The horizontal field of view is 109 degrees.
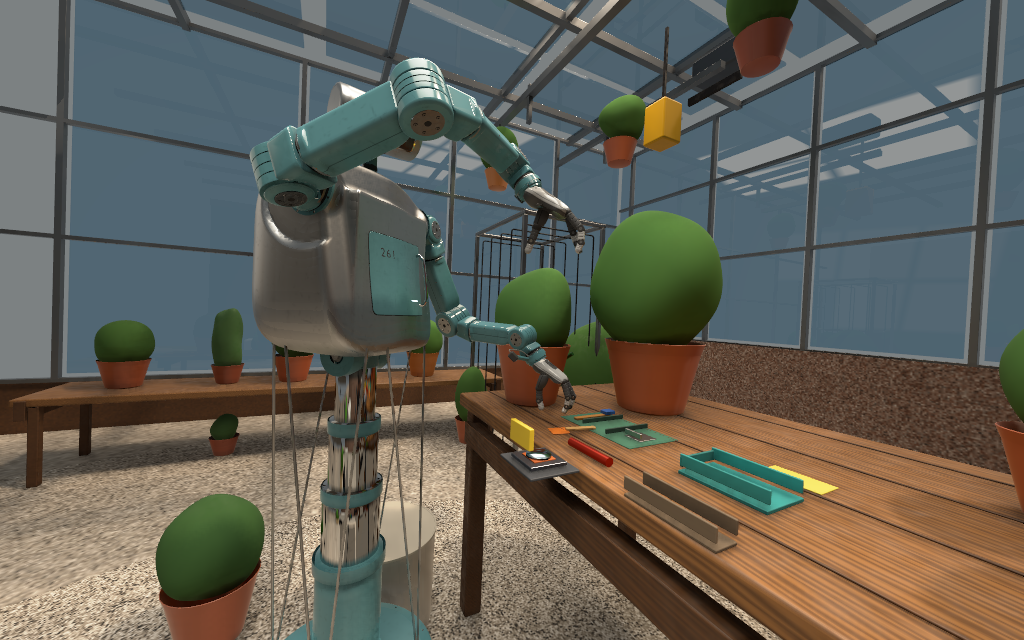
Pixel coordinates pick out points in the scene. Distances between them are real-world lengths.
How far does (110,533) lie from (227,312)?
1.507 m

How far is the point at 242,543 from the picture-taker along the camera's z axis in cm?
125.3

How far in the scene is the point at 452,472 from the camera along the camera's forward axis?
8.919 feet

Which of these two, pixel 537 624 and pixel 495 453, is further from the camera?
pixel 537 624

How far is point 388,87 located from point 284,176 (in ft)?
0.778

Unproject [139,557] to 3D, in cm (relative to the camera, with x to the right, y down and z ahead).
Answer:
(-172.1, 109.7, 168.7)

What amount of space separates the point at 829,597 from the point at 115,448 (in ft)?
14.239

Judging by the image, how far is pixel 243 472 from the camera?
257.4cm

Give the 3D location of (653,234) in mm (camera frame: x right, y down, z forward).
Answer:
(446, -270, 1151)

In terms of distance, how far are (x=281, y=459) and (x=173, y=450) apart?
912 mm

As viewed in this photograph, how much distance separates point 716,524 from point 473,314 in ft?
9.471

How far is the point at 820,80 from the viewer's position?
367.0cm

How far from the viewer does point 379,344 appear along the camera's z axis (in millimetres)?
804

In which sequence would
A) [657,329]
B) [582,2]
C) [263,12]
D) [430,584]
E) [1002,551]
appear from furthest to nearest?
[263,12], [582,2], [430,584], [657,329], [1002,551]

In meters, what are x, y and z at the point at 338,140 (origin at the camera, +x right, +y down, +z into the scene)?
(-0.288, -0.298, 0.607)

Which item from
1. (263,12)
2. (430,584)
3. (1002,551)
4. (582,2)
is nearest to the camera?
(1002,551)

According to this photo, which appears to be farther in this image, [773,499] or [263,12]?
[263,12]

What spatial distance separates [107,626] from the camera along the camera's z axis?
132.7 cm

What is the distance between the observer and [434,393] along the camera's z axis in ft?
15.532

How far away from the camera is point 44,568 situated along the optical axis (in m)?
1.594

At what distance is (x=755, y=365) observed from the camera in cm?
410.8

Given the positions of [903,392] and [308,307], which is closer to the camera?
[308,307]

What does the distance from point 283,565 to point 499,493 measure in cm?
122.7
